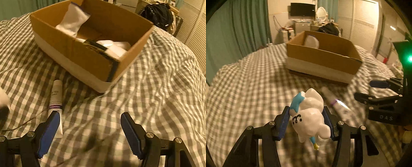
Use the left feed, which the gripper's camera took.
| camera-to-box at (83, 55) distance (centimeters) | 14.6 |
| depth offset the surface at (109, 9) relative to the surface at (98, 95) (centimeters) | 3.7 |
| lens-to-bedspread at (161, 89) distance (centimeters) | 23.2 |
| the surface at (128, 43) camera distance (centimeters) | 28.3 |
